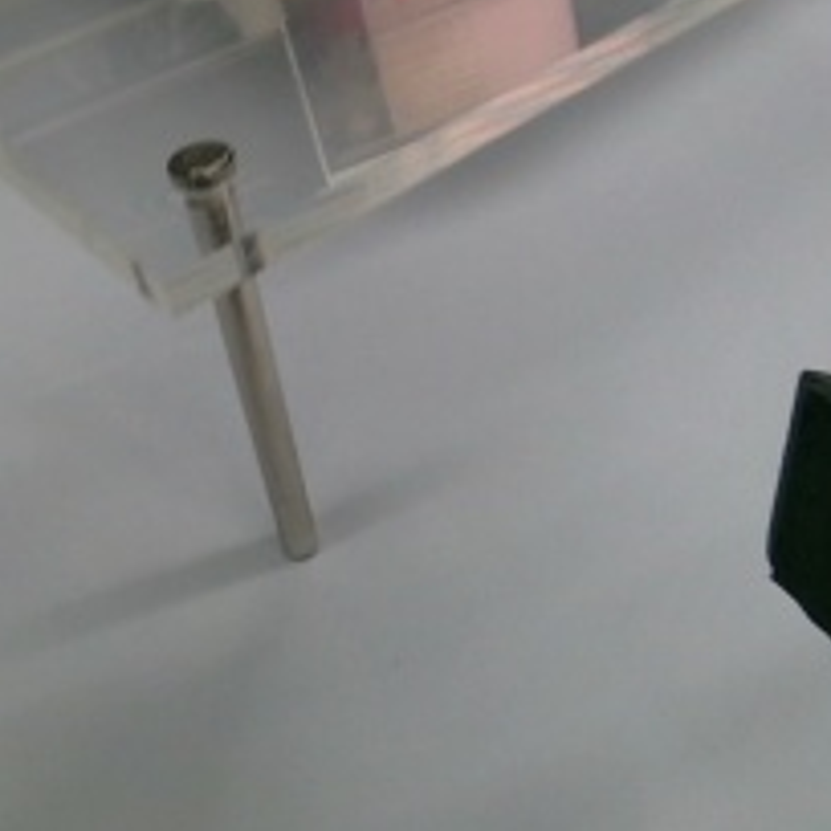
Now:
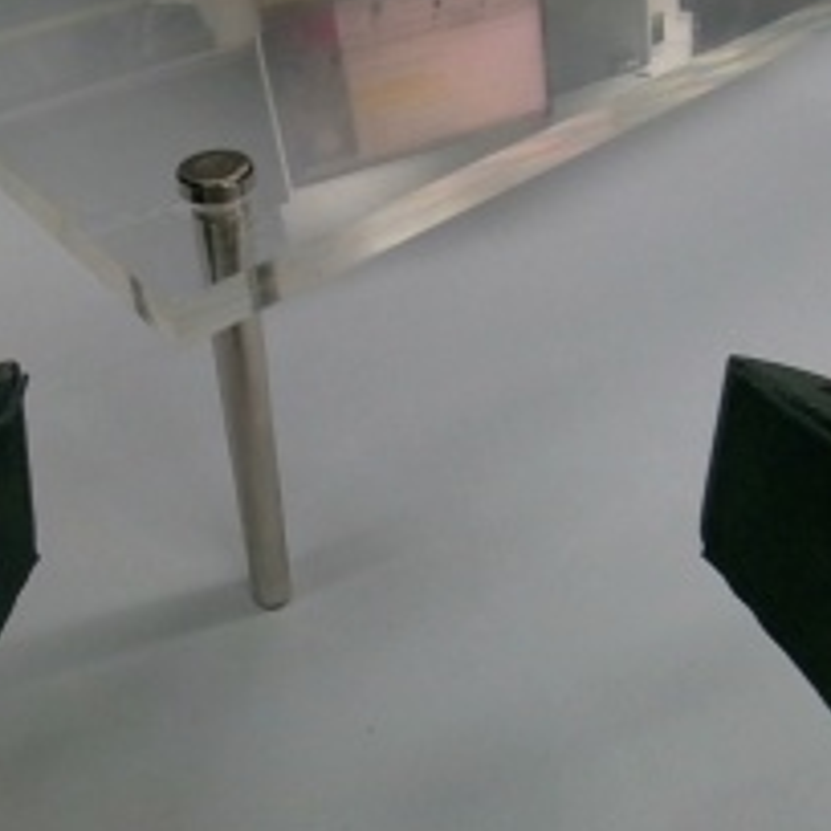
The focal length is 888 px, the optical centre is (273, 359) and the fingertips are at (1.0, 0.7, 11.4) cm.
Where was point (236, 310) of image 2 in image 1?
[227, 279]
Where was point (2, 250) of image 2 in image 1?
[37, 255]
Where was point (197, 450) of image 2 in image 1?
[220, 420]
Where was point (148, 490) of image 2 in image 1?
[176, 461]
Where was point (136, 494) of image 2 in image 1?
[164, 465]
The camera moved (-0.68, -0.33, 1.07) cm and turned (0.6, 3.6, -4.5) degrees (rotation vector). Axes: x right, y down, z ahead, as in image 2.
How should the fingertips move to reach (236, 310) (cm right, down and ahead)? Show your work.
Match in image 1: (227, 279)
Lens distortion: small
Corrected for the turn = (227, 279) rotated by (-0.6, -3.6, 4.5) degrees = (177, 282)
Disparity in x = 177 - 236 = -59 px
Pixels from centre = 177 - 273 = -96 px
Depth = (focal length * move right - pixels from centre * move ahead) / disparity = (888 * (-0.68) - (-96) * 1.07) / (-59) = (-603.84 - (-102.72)) / (-59) = -501.12 / (-59) = 8.5 cm
Right of the camera = (x - centre x) * depth / focal length = (236 - 273) * 8.5 / 888 = -0.4 cm
Down from the camera = (y - centre y) * depth / focal length = (310 - 359) * 8.5 / 888 = -0.5 cm
Offset = (right, down, depth) - fingertips = (-0.4, -0.5, 8.5) - (1.0, 0.7, 11.4) = (-1.4, -1.2, -2.9) cm
Would the fingertips close on that exact spot? no
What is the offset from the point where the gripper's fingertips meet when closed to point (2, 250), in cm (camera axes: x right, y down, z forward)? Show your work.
Match in image 1: (37, 255)
Lens distortion: small
Corrected for the turn = (37, 255) rotated by (-0.6, -3.6, 4.5) degrees = (-15, 242)
Disparity in x = -15 - 2 = -17 px
Pixels from centre = -15 - 273 = -288 px
Depth = (focal length * move right - pixels from centre * move ahead) / disparity = (888 * (-0.68) - (-288) * 1.07) / (-17) = (-603.84 - (-308.16)) / (-17) = -295.68 / (-17) = 17.4 cm
Right of the camera = (x - centre x) * depth / focal length = (2 - 273) * 17.4 / 888 = -5.3 cm
Down from the camera = (y - centre y) * depth / focal length = (250 - 359) * 17.4 / 888 = -2.1 cm
Offset = (right, down, depth) - fingertips = (-5.3, -2.1, 17.4) - (1.0, 0.7, 11.4) = (-6.3, -2.8, 6.0) cm
Would the fingertips close on that exact spot? no
